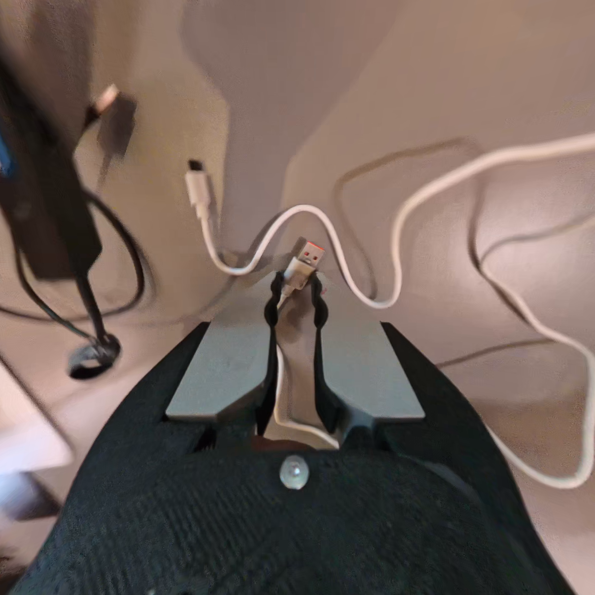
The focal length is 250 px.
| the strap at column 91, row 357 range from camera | 12.6 centimeters. |
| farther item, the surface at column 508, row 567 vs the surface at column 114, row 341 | The surface at column 114, row 341. |
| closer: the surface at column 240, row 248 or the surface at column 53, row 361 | The surface at column 240, row 248. |
